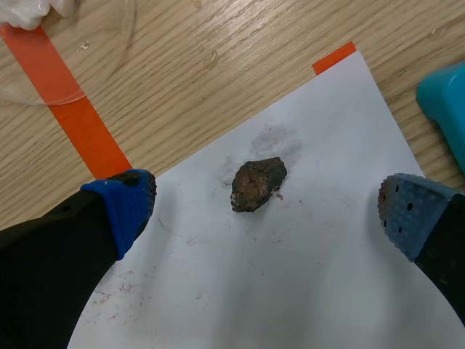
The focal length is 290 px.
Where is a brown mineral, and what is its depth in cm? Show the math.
Position in the image: (258, 184)
Endpoints: (231, 207), (278, 157)
Apparent size = √((278 − 231)² + (207 − 157)²) = 69 px
Actual size ≈ 3.0 cm
Depth = focal length × actual size / apparent size = 290 × 3.0 / 69 = 12.6 cm
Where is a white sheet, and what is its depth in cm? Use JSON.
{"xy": [306, 290], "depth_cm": 14.1}
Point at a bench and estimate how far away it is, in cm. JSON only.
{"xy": [217, 66], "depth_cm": 12.9}
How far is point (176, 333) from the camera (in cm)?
15.1
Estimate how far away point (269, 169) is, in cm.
11.8
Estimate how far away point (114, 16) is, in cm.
12.9
